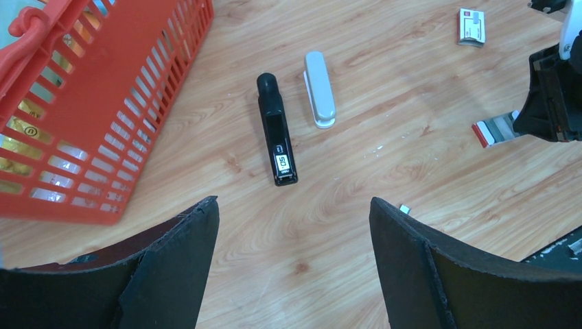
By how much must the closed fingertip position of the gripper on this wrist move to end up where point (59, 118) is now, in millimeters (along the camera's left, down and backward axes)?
(203, -59, -103)

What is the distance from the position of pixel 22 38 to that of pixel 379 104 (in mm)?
398

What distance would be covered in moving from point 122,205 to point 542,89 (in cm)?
50.8

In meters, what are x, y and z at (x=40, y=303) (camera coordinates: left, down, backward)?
(0.042, 0.022, -0.048)

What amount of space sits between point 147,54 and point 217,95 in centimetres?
12.6

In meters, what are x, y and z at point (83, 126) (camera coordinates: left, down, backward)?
(0.205, -0.039, -0.282)

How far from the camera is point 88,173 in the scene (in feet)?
1.015

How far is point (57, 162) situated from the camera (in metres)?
0.267

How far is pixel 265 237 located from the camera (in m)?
0.384

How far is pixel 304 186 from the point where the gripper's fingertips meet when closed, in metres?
0.258

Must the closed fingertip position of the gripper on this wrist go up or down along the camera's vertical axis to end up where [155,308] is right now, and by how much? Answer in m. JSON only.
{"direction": "down", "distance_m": 0.021}

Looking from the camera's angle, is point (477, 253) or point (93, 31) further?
point (93, 31)

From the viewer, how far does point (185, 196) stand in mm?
406

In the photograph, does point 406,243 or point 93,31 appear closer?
point 406,243

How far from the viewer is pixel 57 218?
0.933ft

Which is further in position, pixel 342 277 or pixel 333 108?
pixel 333 108

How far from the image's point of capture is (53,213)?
0.276 meters

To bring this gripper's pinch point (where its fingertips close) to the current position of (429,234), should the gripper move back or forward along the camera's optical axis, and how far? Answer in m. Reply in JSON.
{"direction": "back", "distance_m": 0.051}

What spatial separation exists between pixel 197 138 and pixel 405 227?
0.387 meters

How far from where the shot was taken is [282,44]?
494 millimetres

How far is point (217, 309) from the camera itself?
0.356 metres

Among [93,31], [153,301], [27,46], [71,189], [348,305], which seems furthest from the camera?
[348,305]

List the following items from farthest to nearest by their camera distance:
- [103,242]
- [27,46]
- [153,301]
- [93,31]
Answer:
[103,242] → [93,31] → [27,46] → [153,301]

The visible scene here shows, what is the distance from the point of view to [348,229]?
38.5cm

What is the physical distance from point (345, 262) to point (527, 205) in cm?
25.4

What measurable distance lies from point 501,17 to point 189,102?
54.1 centimetres

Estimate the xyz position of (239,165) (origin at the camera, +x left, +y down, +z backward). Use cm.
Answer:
(8.1, -0.2, -42.0)
